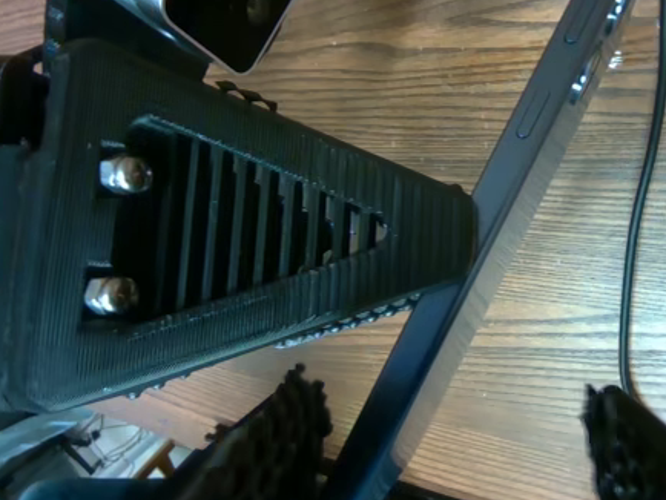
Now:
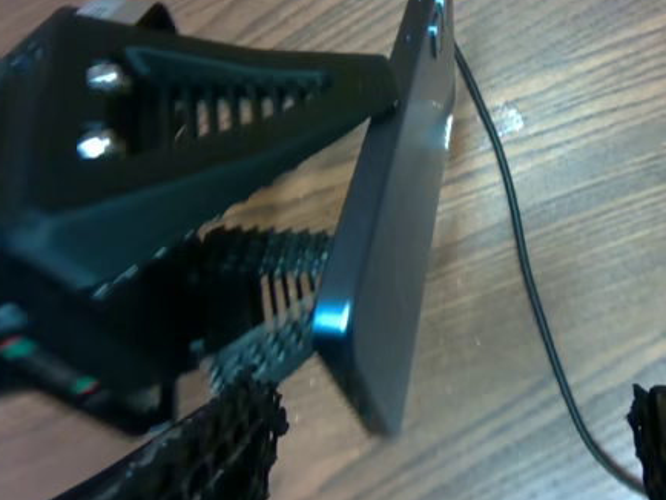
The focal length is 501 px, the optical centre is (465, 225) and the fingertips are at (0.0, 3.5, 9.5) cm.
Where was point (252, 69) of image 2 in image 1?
[297, 176]
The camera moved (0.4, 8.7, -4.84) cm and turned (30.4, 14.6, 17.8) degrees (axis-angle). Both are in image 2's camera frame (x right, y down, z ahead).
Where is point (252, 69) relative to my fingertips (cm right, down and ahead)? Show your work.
In image 1: (297, 176)
Lens distortion: small
Without the rotation = (297, 176) rotated by (-30.4, -14.6, -17.8) degrees = (140, 566)
Shift in y = 566 − 69 = 497 px
Pixels from centre = 566 − 225 = 341 px
Depth = (focal length × move down − pixels from centre × move ahead) ÷ shift = (501 × 8.7 − 341 × (-4.84)) ÷ 497 = (4358.7 − (-1650.44)) ÷ 497 = 6009.14 ÷ 497 = 12.1 cm
Right of the camera = (x − centre x) × depth ÷ focal length = (252 − 465) × 12.1 ÷ 501 = -5.1 cm
Down from the camera = (y − centre y) × depth ÷ focal length = (69 − 225) × 12.1 ÷ 501 = -3.8 cm
Offset = (right, down, depth) − fingertips = (-5.1, -3.8, 12.1) − (0.0, 3.5, 9.5) = (-5.1, -7.3, 2.6) cm
Between the fingers? no
